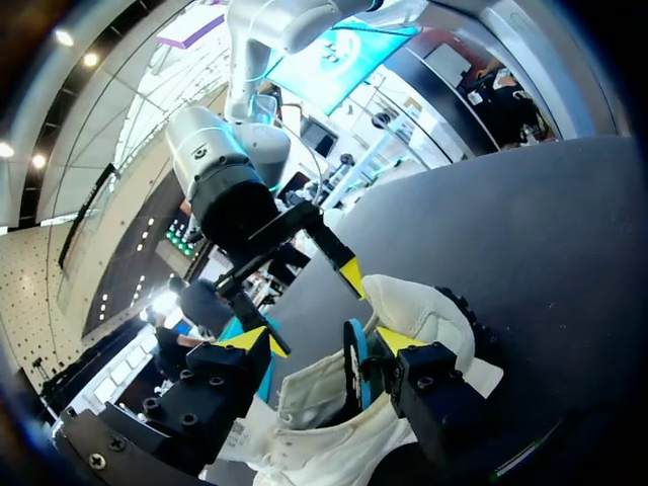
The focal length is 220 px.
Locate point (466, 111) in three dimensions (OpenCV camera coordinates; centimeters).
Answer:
(120.1, -113.4, 120.9)

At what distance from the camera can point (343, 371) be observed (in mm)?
153

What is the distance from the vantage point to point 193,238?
21.6 centimetres

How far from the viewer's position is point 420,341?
9.4 cm

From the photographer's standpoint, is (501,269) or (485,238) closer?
(501,269)

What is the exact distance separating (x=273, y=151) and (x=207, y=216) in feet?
0.69

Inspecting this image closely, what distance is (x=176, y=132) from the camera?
0.731 feet

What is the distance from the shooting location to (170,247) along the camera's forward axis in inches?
216.06

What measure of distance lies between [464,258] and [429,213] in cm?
16.1

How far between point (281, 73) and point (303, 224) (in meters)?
1.38

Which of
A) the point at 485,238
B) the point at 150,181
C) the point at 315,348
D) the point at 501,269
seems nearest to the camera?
the point at 501,269

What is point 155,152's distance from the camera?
3.96 m

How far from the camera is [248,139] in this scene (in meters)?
0.29

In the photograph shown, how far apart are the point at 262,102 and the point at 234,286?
568 mm

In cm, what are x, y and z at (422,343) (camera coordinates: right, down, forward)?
(4.8, 4.5, 8.6)

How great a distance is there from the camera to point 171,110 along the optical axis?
3.76 metres

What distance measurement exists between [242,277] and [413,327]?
167 millimetres

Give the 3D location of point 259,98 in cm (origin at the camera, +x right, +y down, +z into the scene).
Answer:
(-18.3, -43.9, 49.9)

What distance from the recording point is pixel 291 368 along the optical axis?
0.40m

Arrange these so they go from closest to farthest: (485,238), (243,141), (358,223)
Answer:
(485,238)
(243,141)
(358,223)

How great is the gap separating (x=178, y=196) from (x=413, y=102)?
614.7cm

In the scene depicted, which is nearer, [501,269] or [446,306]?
[446,306]

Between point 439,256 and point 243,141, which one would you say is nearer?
point 439,256
